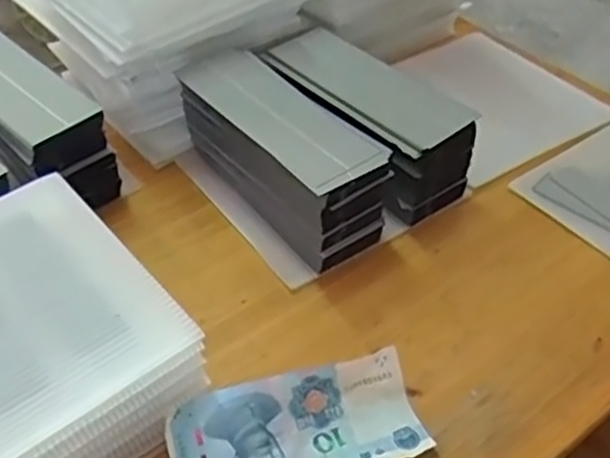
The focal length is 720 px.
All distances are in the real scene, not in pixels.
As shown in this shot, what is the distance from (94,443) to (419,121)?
0.904 feet

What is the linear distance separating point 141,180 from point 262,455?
0.246m

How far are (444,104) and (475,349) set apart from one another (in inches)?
6.27

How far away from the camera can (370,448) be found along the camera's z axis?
15.17 inches

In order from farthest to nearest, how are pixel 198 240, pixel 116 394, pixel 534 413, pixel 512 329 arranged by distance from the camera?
pixel 198 240 > pixel 512 329 > pixel 534 413 > pixel 116 394

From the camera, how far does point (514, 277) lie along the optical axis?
0.482 m

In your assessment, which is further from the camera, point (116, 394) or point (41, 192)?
point (41, 192)

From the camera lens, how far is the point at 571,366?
1.401 ft

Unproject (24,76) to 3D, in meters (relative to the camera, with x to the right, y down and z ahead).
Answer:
(-0.194, -0.105, 0.494)

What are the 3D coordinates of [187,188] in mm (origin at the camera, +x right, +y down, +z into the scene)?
(-87, -30, 536)

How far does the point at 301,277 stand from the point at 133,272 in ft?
0.424

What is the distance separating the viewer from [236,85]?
490mm

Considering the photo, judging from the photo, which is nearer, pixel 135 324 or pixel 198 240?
pixel 135 324

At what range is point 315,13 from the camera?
59.4cm

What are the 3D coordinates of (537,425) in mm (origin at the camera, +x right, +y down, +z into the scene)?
(127, 107, 399)

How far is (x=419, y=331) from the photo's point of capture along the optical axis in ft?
1.459

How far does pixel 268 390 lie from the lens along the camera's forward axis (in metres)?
0.392

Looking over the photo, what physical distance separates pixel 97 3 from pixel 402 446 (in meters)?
0.339

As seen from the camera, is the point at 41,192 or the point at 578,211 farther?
the point at 578,211

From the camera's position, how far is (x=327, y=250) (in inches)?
18.11

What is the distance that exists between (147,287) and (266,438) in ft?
0.337

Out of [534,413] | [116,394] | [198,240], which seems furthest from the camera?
[198,240]

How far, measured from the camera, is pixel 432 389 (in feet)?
1.363
